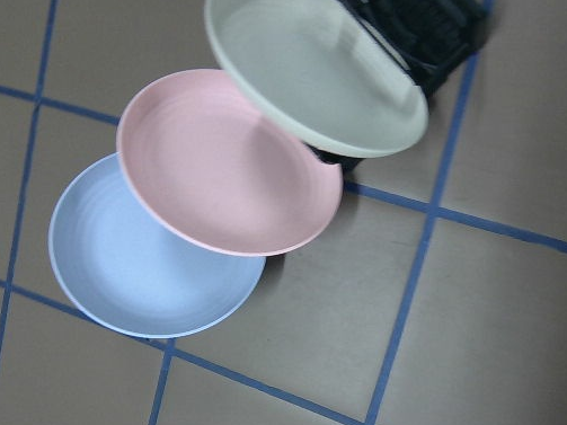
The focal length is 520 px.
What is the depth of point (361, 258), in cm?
53.4
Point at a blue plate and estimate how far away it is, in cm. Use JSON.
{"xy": [149, 284], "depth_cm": 53.8}
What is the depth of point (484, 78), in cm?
48.6
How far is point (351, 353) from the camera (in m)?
0.547
